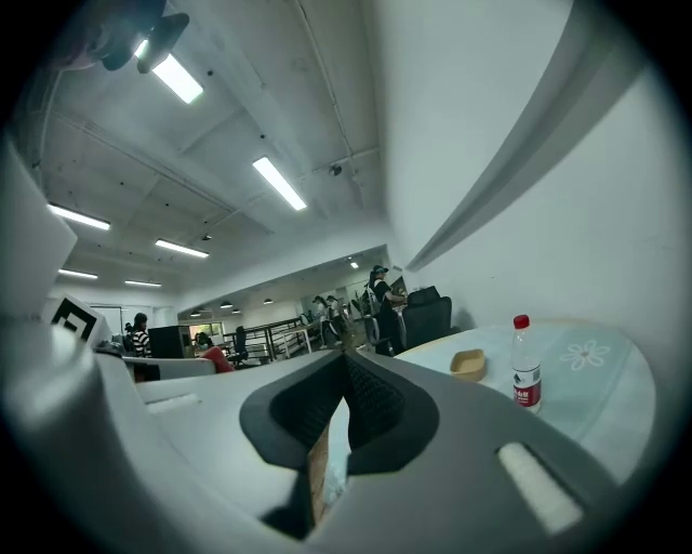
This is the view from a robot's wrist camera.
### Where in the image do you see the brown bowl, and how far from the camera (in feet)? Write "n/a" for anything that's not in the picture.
469,366, 1.6 ft

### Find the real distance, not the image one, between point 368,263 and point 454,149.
~15.4 ft

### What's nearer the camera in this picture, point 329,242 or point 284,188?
Pretty sure it's point 284,188.

